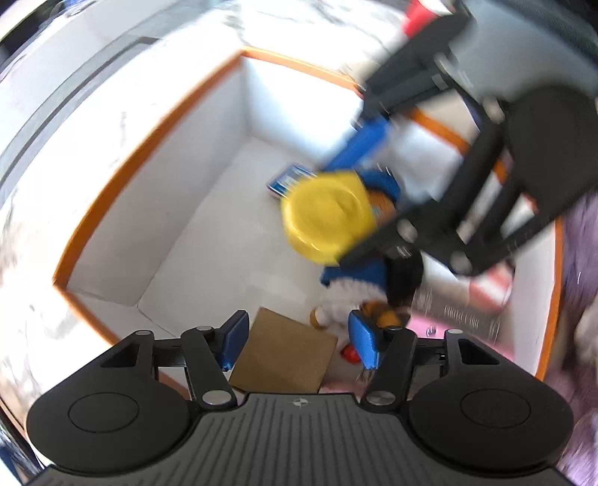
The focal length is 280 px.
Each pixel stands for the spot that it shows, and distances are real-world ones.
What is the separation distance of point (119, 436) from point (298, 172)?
0.248 meters

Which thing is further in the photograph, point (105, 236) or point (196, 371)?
point (105, 236)

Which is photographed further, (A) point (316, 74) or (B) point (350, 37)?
(B) point (350, 37)

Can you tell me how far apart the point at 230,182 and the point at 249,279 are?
0.097m

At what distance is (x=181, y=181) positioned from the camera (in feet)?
0.702

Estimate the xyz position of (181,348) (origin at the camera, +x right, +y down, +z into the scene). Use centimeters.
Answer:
(-4.1, 3.4, 8.7)

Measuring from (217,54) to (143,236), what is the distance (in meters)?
0.317

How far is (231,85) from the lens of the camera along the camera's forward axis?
0.662 feet

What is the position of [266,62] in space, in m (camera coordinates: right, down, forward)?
(-0.026, -0.147, 0.182)

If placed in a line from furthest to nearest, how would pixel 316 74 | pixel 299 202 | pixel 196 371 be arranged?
pixel 316 74 > pixel 299 202 > pixel 196 371

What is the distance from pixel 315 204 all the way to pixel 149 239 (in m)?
0.145

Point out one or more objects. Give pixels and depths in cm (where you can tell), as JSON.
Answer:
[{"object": "box", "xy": [149, 142], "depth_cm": 16.2}, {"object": "tape measure", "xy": [327, 215], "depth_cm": 14.7}, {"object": "plush toy", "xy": [347, 299]}, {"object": "blue card", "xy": [289, 179]}]

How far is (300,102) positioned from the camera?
20.6 centimetres

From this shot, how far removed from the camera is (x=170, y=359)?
0.087m

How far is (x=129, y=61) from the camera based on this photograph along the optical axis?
12.98 inches

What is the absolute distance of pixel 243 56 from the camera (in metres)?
0.182

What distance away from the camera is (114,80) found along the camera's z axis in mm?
314

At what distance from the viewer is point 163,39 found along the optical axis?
1.153 feet
